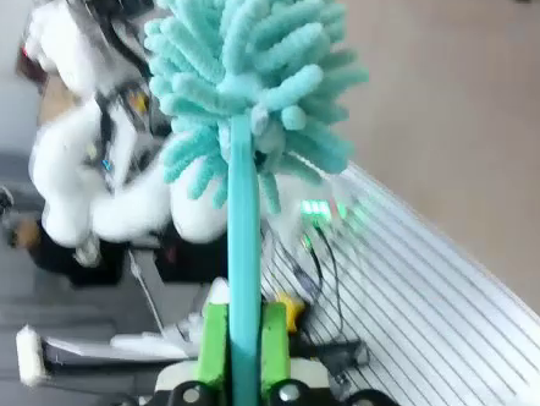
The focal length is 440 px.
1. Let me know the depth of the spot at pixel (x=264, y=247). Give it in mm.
Estimated at 1283 millimeters.
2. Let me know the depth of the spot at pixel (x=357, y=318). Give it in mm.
Estimated at 970 millimeters.
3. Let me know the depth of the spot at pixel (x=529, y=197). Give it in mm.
Estimated at 551 millimeters.
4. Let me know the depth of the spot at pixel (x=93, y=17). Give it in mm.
Estimated at 663 millimeters.
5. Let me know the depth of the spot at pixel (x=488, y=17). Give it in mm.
Estimated at 617 millimeters.
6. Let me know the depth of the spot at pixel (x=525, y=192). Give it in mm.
Estimated at 556 millimeters.
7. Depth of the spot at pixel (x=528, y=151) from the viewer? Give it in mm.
Close to 557 millimeters.
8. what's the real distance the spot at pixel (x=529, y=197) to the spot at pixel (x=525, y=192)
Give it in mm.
Just about 9 millimeters.
